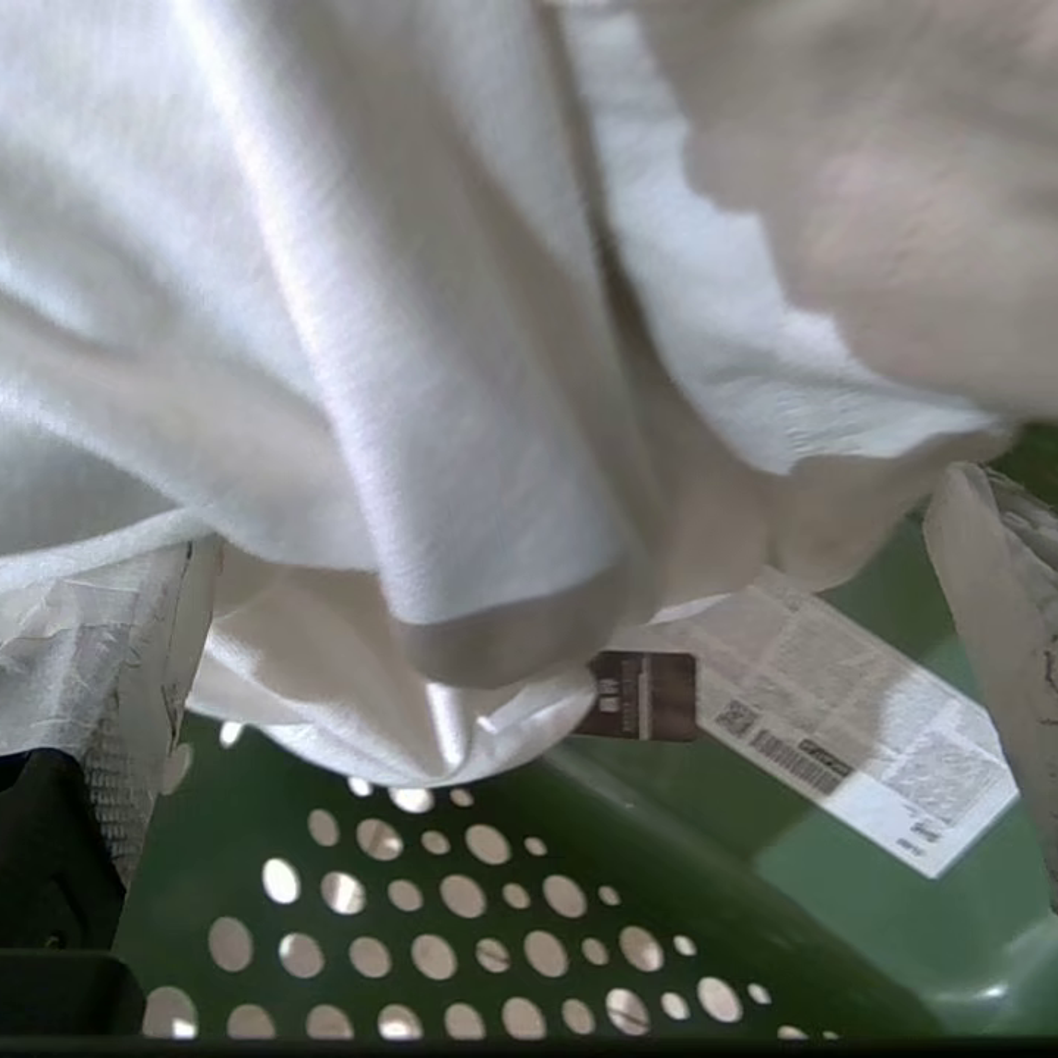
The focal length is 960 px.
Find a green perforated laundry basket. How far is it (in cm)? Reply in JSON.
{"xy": [437, 941], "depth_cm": 31.4}
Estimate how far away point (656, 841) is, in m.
0.380
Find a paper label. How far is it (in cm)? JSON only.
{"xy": [850, 719], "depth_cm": 36.1}
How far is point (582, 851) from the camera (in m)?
0.374
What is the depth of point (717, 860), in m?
0.381
